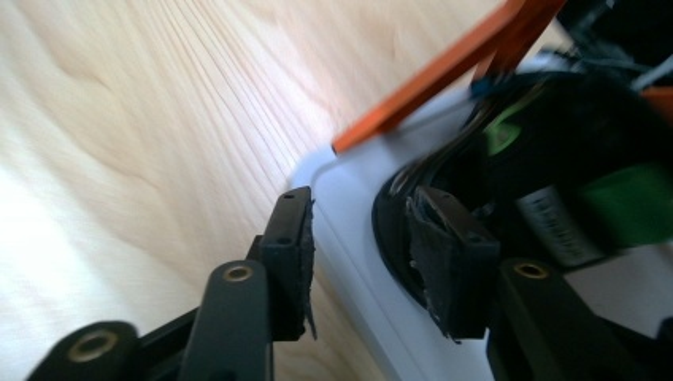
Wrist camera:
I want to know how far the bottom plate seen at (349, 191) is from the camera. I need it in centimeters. The depth is 16.4 centimeters.
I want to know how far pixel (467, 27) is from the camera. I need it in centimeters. The depth is 25.4 centimeters.
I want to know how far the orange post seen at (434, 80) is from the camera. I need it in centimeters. The depth is 14.0 centimeters.
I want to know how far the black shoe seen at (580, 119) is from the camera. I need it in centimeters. The depth is 8.6 centimeters.
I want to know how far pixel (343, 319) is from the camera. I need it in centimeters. The depth is 15.0 centimeters.
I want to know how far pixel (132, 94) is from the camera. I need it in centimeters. The depth is 15.6 centimeters.
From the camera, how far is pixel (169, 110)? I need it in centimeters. Around 15.9 centimeters.
